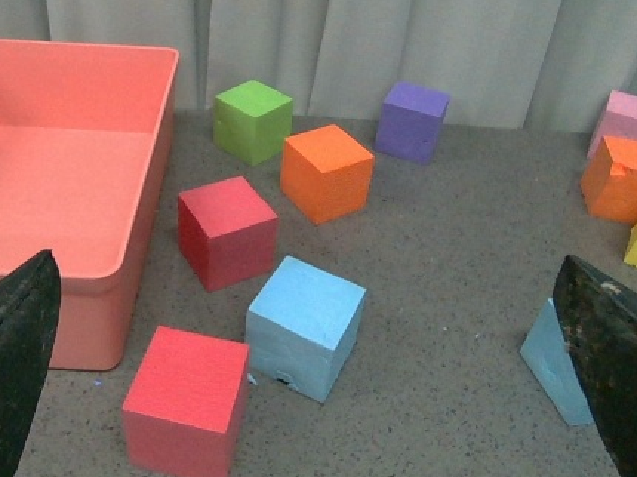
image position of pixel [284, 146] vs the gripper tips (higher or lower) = Higher.
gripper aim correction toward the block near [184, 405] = Left 0.04 metres / down 0.21 metres.
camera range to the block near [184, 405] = 0.32 metres.
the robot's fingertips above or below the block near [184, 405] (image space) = Above.
